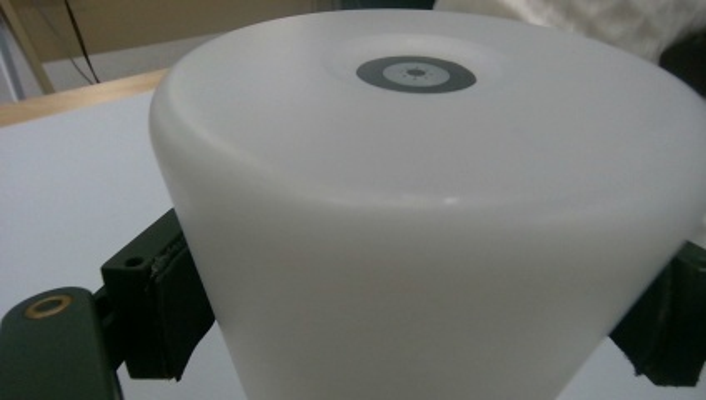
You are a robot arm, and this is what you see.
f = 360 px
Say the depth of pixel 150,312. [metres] Approx. 0.070 m
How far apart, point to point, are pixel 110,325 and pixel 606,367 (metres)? Approx. 0.191 m
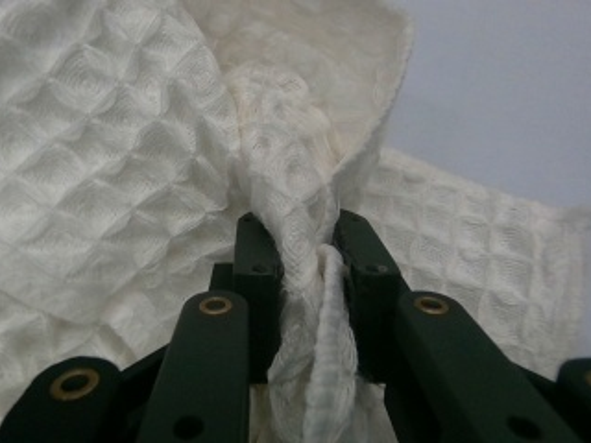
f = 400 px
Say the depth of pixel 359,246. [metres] Approx. 0.085 m
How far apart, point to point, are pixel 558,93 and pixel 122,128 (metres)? Approx. 0.168 m
